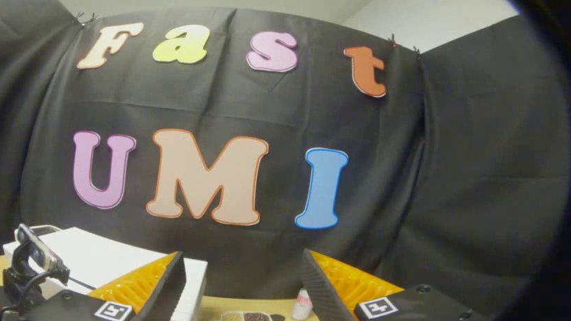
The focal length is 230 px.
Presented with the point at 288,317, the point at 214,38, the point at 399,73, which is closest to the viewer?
the point at 288,317

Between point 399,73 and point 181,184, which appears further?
point 399,73

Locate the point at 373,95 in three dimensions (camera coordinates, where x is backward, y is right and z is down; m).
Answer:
(-0.832, 0.373, -0.296)

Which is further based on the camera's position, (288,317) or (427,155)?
(427,155)

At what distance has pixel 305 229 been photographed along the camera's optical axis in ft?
2.491

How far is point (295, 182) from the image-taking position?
758mm

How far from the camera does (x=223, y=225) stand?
2.260 ft

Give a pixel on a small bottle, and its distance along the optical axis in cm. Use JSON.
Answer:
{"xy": [304, 306], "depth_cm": 58.4}

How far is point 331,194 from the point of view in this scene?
78.7 cm

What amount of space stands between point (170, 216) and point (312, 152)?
1.798ft

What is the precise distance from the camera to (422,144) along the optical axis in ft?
2.795

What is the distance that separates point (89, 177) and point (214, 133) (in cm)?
52.3

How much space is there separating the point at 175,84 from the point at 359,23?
1700 mm

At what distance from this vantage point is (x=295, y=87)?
783 mm

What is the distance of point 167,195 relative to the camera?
643 millimetres

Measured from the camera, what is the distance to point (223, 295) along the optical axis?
66.9 cm

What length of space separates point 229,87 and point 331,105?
1.249 feet

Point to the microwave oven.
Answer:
(109, 266)

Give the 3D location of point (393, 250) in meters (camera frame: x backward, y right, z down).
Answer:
(-0.845, 0.509, 0.446)
